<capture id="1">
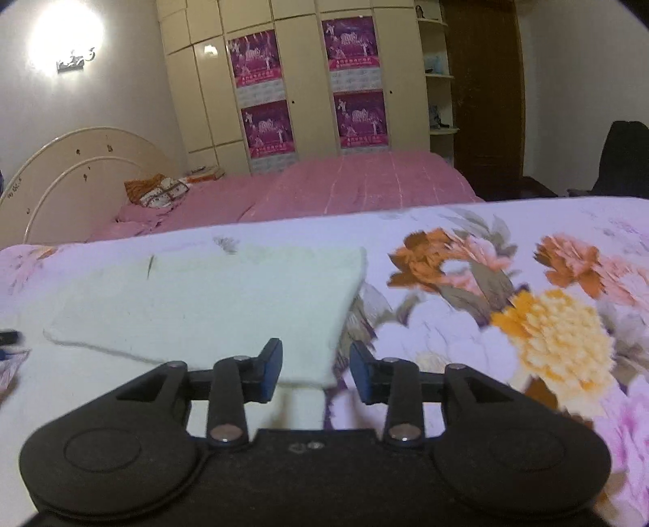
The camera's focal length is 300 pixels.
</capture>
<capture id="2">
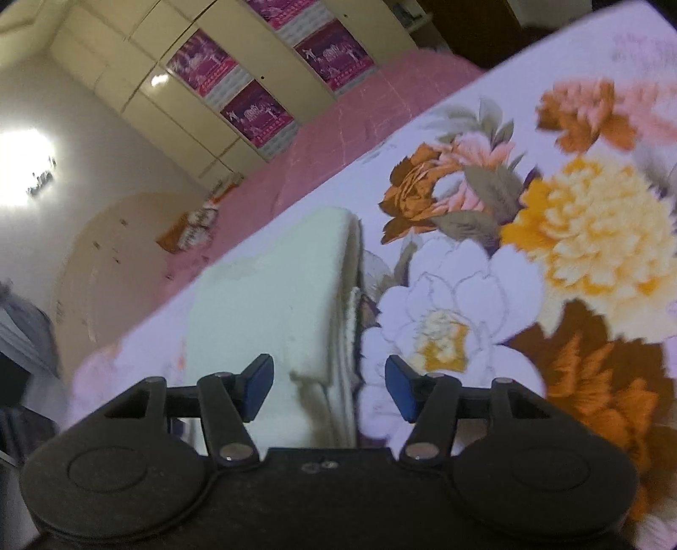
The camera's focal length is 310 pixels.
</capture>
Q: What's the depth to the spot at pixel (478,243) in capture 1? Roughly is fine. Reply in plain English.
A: The spot at pixel (478,243) in capture 1 sits about 1 ft away.
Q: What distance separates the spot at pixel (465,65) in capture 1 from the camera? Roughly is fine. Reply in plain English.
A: The camera is 7 ft from the spot at pixel (465,65) in capture 1.
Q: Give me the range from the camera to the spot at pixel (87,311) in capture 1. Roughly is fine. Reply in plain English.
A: Roughly 1 ft from the viewpoint.
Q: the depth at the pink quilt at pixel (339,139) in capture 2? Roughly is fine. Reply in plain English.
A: Depth: 4 ft.
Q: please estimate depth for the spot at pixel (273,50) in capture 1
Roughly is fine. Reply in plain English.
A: Close to 6 ft.
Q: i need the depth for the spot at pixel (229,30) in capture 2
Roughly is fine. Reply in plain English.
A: It's 5 ft away.
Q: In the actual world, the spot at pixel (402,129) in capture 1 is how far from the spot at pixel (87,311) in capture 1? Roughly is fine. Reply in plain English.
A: Somewhere around 8 ft.
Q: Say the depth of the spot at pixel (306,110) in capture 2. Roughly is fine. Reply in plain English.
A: Estimated at 7 ft.
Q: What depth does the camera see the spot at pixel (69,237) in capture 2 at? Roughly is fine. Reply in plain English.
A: 4 ft, roughly.
